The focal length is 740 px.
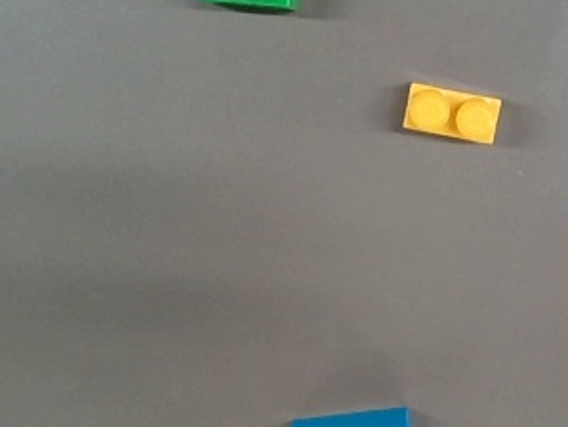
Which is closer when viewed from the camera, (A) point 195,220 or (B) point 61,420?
(A) point 195,220

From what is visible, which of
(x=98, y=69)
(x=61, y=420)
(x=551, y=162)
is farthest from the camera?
(x=61, y=420)

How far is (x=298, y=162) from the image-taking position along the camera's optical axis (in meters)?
0.556

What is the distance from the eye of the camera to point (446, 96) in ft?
1.617

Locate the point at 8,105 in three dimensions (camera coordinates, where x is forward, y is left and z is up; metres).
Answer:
(0.582, 0.199, 0.078)

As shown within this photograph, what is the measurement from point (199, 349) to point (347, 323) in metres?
0.121

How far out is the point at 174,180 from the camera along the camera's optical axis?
573 mm

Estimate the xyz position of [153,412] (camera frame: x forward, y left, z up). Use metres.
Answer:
(0.616, 0.104, -0.162)

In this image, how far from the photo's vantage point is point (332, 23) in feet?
1.743

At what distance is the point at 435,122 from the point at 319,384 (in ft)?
0.764

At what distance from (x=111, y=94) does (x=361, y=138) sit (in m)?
0.185

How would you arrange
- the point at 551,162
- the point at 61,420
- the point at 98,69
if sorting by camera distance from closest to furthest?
the point at 551,162
the point at 98,69
the point at 61,420

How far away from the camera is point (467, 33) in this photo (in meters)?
0.515

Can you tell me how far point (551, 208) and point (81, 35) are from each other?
365 mm

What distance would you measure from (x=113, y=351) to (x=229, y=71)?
0.241m

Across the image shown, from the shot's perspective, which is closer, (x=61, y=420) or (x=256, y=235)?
(x=256, y=235)

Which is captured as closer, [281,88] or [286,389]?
[281,88]

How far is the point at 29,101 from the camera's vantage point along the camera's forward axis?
1.900 ft

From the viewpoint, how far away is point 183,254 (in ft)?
1.916

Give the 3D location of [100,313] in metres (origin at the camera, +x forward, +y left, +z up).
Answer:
(0.606, 0.142, -0.079)

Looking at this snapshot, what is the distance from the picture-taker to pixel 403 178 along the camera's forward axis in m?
0.544

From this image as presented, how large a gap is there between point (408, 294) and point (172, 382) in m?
0.204

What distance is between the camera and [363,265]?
0.562 metres
